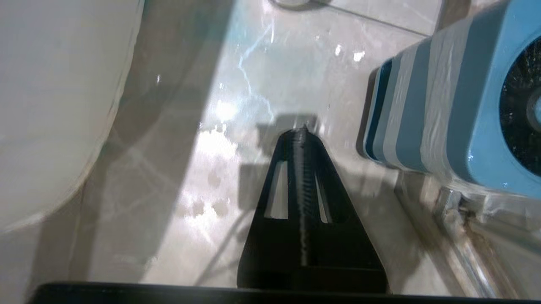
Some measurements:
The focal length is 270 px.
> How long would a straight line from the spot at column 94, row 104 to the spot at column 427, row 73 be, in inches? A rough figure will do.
11 in
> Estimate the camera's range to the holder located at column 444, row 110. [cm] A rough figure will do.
16 cm
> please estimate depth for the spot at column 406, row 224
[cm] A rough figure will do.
30 cm
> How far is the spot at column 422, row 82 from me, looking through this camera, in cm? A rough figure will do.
19 cm
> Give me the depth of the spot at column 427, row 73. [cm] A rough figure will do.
19 cm
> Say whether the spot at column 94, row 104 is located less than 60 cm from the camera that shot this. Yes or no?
yes
